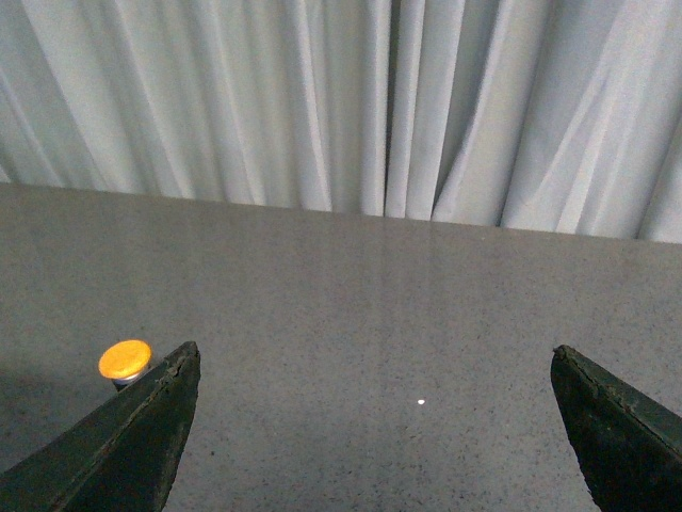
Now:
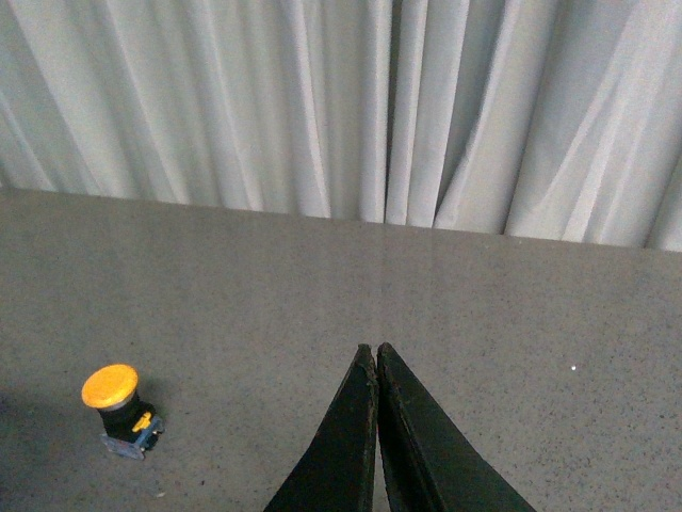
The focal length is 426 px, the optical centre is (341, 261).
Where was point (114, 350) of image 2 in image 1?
[125, 334]
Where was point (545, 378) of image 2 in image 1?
[537, 358]
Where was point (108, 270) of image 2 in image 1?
[116, 261]
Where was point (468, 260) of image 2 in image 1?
[464, 251]
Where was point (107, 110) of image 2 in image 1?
[114, 107]
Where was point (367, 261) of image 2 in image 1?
[367, 252]
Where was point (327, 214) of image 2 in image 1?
[328, 208]
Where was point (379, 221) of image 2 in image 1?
[379, 214]
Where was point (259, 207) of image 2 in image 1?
[262, 201]
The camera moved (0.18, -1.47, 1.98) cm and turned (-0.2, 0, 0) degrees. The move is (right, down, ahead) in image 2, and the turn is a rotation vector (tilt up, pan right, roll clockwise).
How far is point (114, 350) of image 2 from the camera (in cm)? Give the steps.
Match in image 1: (125, 334)
Lens distortion: small
Without the rotation = (125, 334) rotated by (0.2, 0, 0) degrees = (125, 332)
Shift in y = 332 - 350 = -18 px
Pixels from centre = 332 - 261 = 71 px
Depth = (focal length * move down - pixels from centre * move ahead) / shift = (426 * (-1.47) - 71 * 1.98) / (-18) = (-626.22 - 140.58) / (-18) = -766.8 / (-18) = 42.6 cm
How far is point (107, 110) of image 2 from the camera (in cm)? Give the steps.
Match in image 1: (114, 107)
Lens distortion: small
Without the rotation = (114, 107) rotated by (0.2, 0, 0) degrees = (114, 105)
Shift in x = 114 - 107 = 7 px, too small to triangulate
Estimated depth: about 69.8 cm
